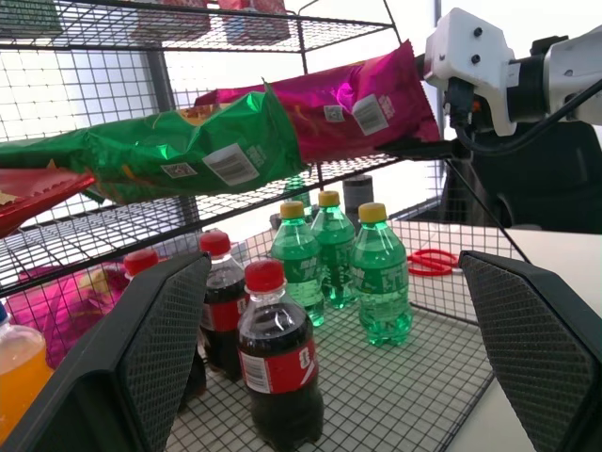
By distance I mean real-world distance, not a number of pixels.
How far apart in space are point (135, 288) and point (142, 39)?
1.138 ft

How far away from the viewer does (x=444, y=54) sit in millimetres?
241

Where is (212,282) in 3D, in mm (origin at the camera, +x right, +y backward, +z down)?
(-85, -358, 54)

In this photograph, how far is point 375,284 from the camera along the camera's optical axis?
15.19 inches

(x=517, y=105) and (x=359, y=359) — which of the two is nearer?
(x=517, y=105)

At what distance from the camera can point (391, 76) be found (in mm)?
251

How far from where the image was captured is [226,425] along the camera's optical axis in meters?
0.334

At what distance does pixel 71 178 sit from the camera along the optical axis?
17.6 cm

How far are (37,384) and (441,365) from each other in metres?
0.356

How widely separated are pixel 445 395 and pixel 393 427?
6.2cm

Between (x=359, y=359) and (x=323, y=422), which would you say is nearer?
(x=323, y=422)

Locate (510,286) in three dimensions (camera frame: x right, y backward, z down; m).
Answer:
(0.046, -0.080, 0.013)

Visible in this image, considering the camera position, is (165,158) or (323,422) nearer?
(165,158)

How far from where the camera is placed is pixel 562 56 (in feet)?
0.822

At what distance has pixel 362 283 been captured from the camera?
15.49 inches

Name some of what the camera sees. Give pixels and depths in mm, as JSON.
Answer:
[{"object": "bag", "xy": [348, 99], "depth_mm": 259}]

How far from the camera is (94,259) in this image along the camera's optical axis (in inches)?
7.11

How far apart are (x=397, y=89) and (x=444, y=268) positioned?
38.9 centimetres
